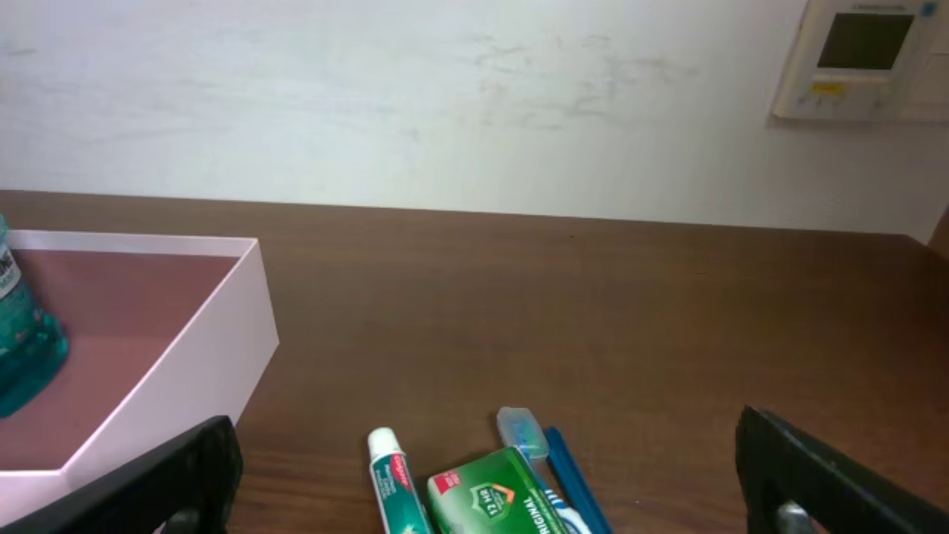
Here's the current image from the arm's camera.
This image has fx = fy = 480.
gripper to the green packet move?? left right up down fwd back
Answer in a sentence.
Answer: Relative to the gripper's fingertips, the green packet is positioned 0.7 centimetres right, 13.4 centimetres down and 9.9 centimetres forward.
